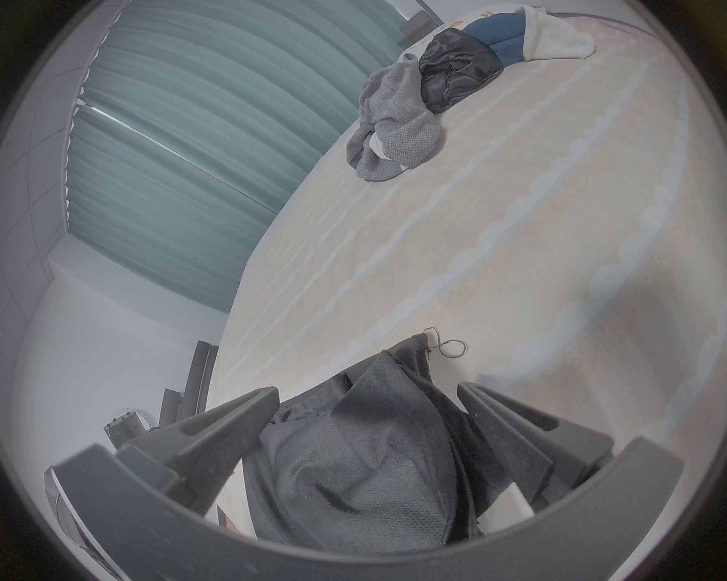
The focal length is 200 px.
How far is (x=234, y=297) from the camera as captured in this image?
6.908 ft

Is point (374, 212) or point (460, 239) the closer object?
point (460, 239)

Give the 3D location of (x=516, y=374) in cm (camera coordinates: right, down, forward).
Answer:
(8.0, 4.3, 8.1)

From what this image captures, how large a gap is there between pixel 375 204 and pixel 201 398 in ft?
8.292

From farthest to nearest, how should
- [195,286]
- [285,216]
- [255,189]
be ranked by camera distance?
1. [195,286]
2. [255,189]
3. [285,216]

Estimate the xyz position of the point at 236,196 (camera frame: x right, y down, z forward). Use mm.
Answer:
(-1001, -750, 1290)

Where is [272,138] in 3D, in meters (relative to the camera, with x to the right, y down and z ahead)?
(-0.620, -1.043, 1.054)

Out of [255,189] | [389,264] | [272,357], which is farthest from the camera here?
[255,189]

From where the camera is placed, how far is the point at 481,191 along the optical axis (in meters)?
0.139

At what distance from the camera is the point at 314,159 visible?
48.29 inches

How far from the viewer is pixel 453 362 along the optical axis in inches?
4.31

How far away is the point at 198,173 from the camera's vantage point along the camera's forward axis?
106.5cm

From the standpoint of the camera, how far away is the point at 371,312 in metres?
0.179

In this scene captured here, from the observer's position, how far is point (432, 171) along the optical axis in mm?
196

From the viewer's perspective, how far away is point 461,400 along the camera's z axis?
0.293 feet

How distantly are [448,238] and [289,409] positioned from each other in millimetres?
233

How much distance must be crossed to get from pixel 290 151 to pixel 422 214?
144.6 centimetres

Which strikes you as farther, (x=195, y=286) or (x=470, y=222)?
(x=195, y=286)

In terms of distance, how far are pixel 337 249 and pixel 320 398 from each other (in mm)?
198

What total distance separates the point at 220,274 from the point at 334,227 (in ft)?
6.926

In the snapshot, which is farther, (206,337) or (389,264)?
(206,337)

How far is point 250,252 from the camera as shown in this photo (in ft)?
5.593

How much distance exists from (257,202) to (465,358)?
172.9 centimetres
